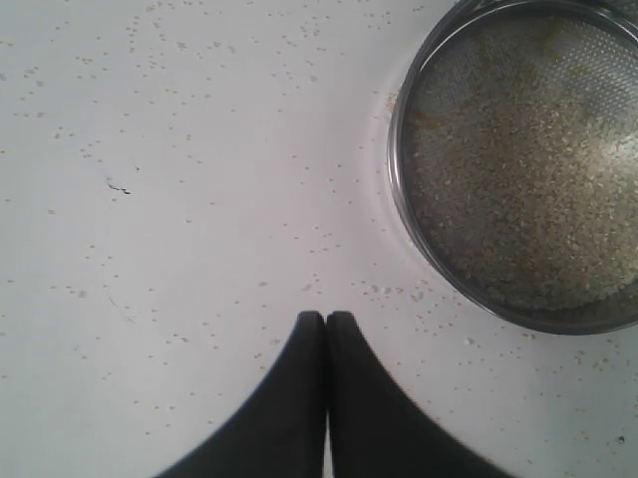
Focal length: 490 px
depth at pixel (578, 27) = 32.5 cm
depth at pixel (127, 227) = 30.8 cm
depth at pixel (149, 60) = 30.9 cm
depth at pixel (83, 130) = 30.6 cm
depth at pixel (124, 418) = 30.9 cm
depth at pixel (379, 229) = 31.8 cm
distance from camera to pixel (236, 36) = 31.3 cm
